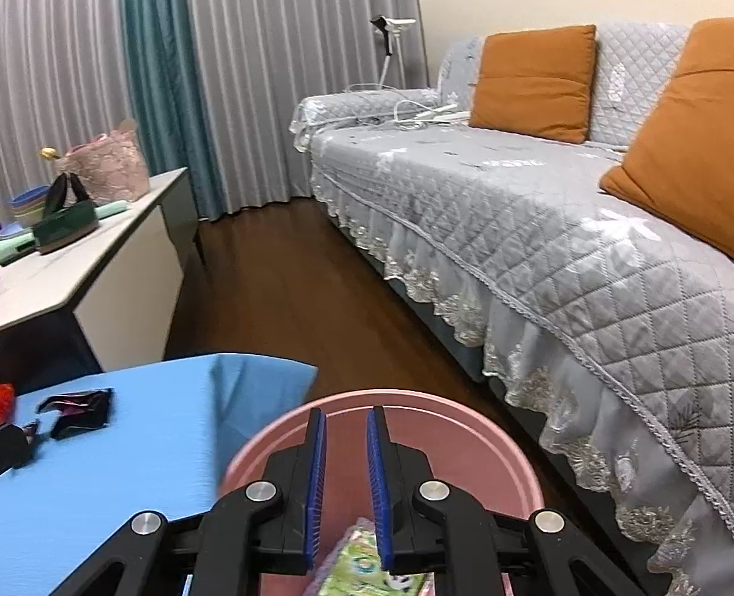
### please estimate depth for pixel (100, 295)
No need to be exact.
39cm

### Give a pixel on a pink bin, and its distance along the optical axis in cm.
(467, 435), 31cm

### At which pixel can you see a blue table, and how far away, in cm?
(99, 467), 23cm

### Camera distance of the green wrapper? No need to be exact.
32cm

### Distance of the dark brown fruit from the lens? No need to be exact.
not in this picture

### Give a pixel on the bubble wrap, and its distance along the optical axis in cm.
no bubble wrap visible

